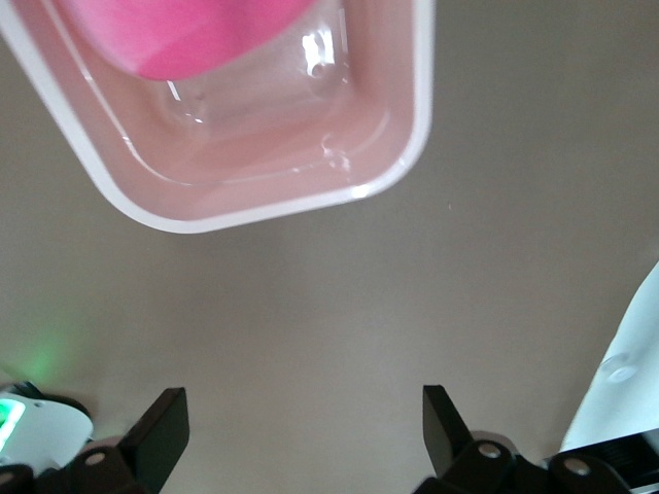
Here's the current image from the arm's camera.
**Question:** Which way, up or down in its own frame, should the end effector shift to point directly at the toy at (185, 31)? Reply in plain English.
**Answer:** In the end effector's frame, the vertical direction toward the toy at (185, 31) is up.

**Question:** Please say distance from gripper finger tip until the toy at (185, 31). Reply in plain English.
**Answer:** The toy at (185, 31) sits 25.5 centimetres from the gripper's fingertips.

